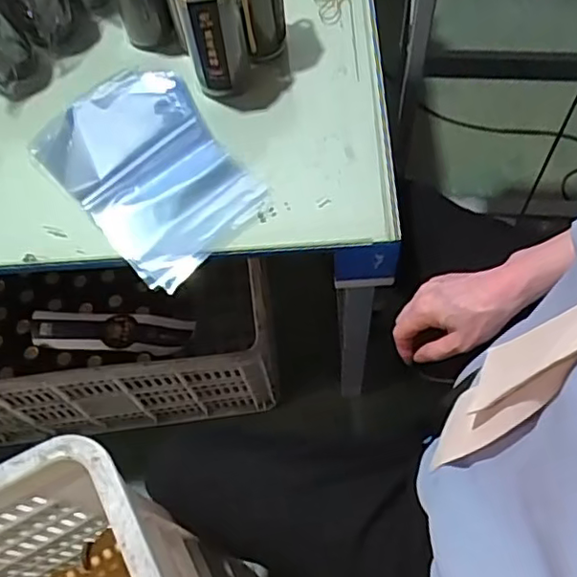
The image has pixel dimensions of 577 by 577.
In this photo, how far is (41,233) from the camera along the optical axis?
679mm

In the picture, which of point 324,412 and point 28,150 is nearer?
point 28,150

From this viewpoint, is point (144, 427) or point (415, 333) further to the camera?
point (144, 427)

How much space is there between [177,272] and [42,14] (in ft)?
1.188

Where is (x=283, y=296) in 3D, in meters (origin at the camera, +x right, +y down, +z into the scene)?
(-0.008, 0.015, 1.041)

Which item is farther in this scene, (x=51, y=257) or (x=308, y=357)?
(x=308, y=357)

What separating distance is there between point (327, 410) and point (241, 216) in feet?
1.996

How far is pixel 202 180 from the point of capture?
702 mm

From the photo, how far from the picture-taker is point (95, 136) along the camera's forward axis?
74.2 cm

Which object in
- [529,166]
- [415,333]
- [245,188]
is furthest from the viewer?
[529,166]

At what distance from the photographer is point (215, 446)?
114.1 cm

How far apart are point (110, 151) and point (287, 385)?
576 mm

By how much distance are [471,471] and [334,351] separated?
0.665 metres

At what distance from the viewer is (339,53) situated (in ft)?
2.620

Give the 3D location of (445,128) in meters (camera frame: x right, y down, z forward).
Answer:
(0.364, -0.364, 1.468)

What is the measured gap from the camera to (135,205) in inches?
26.76

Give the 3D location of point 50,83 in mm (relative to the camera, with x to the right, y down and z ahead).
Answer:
(-281, -239, 771)

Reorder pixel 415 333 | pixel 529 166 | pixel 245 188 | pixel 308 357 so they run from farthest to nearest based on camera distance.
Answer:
1. pixel 529 166
2. pixel 308 357
3. pixel 245 188
4. pixel 415 333

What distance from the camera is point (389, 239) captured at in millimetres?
661

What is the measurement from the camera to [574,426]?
0.968 feet

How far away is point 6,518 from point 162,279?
0.915 feet

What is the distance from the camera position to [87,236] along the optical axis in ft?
2.212

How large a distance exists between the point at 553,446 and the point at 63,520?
45.0 centimetres
